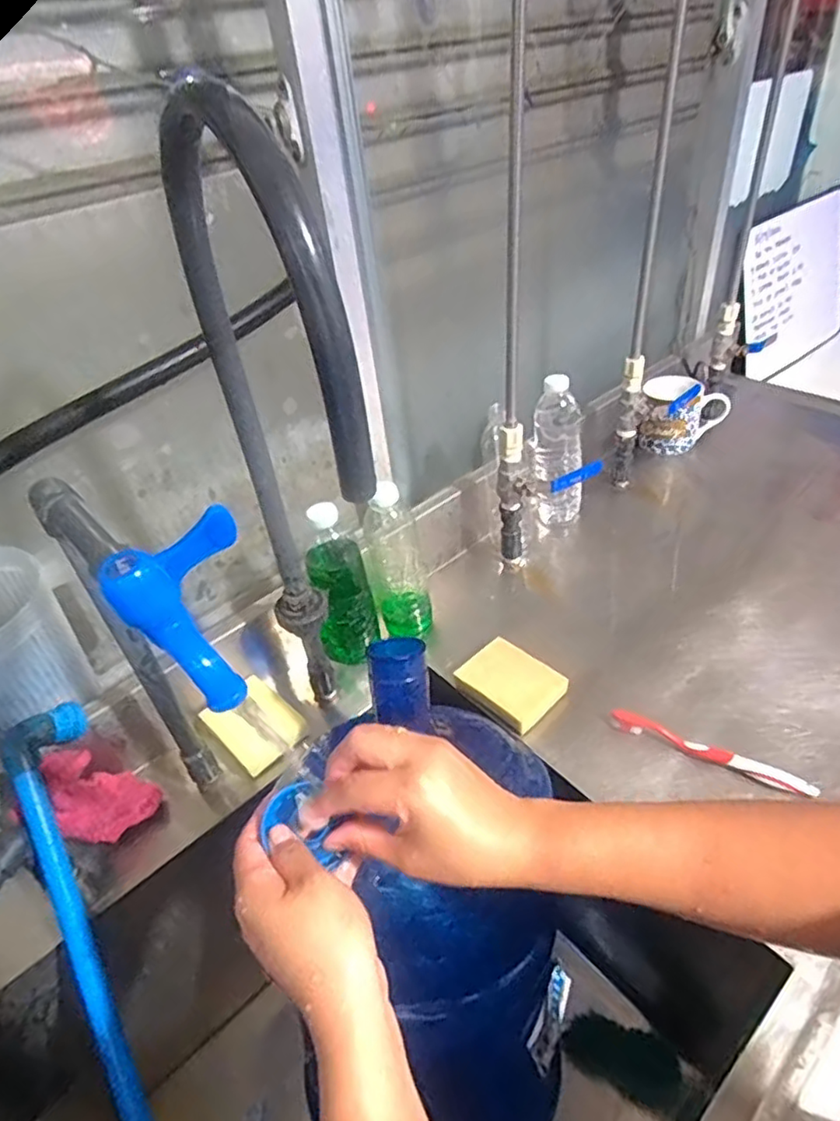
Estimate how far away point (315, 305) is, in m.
0.40
